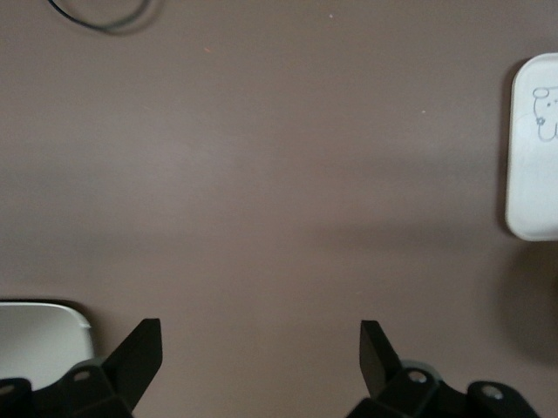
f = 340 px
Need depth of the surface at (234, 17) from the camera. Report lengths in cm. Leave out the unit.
41.1

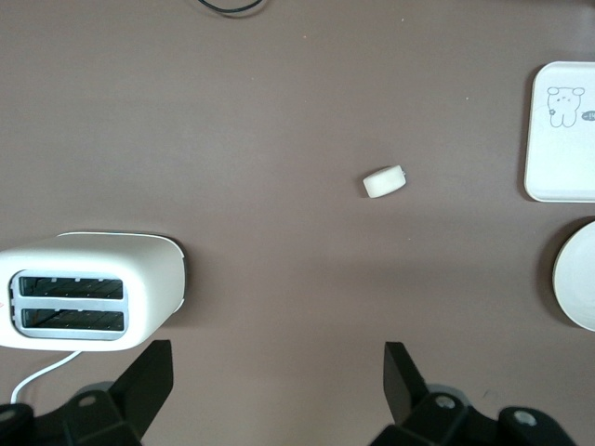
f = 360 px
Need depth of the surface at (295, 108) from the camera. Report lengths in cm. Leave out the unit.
57.7

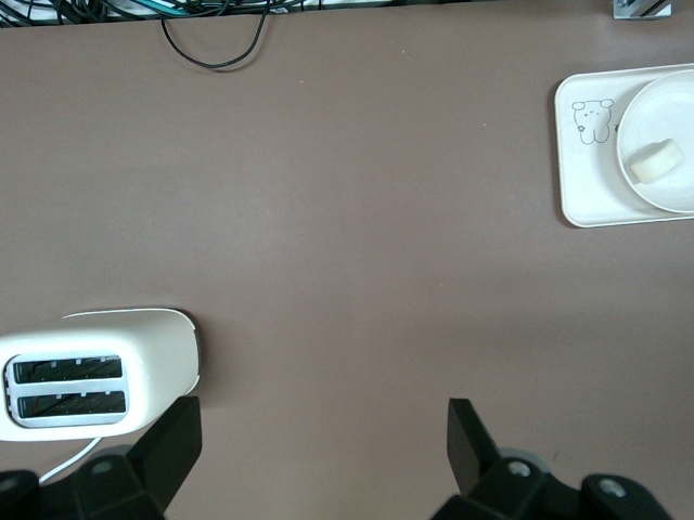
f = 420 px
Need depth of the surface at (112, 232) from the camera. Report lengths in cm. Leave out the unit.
63.5

